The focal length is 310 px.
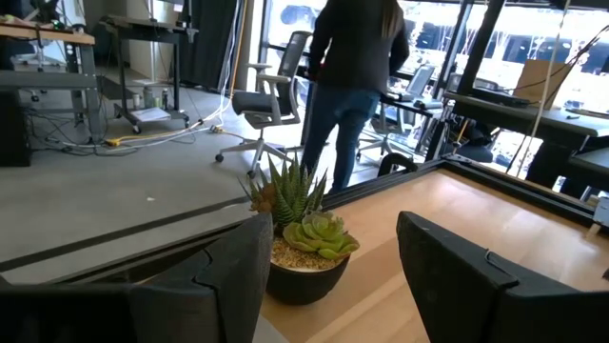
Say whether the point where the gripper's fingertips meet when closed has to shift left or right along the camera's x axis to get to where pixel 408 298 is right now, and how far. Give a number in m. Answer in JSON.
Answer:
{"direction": "right", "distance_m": 0.105}

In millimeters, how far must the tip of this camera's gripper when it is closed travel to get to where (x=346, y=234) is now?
207

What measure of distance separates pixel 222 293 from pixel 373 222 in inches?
17.73

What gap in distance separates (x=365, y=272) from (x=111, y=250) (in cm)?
158.4

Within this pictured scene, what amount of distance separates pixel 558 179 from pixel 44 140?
11.080 ft

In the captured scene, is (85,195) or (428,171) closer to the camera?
(428,171)

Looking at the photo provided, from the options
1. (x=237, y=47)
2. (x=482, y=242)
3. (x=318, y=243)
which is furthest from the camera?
(x=237, y=47)

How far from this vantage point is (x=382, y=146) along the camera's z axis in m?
3.360

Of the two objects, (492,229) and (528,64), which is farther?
(528,64)

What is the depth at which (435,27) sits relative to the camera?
10.444ft

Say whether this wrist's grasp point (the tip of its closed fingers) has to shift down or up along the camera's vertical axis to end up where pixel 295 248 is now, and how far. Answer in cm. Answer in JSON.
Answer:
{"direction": "down", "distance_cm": 5.3}

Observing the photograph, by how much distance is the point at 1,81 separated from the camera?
80.09 inches

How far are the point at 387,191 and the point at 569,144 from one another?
61.3 centimetres

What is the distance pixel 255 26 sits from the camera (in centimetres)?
427.6

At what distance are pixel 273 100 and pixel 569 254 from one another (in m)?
1.925

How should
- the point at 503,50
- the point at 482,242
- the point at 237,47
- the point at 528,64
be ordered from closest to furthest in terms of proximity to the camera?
the point at 482,242
the point at 528,64
the point at 503,50
the point at 237,47

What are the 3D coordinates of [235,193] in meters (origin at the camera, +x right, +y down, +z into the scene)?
(-0.522, 0.143, 2.241)

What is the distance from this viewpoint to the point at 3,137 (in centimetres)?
211.7

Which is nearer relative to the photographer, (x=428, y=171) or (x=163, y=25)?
(x=428, y=171)

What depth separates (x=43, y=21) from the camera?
7.005 feet

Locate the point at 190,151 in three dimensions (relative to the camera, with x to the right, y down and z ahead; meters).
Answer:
(-1.066, -0.212, 2.809)

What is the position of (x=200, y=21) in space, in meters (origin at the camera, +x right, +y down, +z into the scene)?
(-1.542, -2.197, 4.401)

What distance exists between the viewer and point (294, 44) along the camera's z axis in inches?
82.34

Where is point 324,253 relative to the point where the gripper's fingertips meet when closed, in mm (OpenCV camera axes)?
(6, 57, 185)

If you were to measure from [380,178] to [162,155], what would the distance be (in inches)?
96.63

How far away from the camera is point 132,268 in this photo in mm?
294

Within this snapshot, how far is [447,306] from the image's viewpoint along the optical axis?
0.075 metres
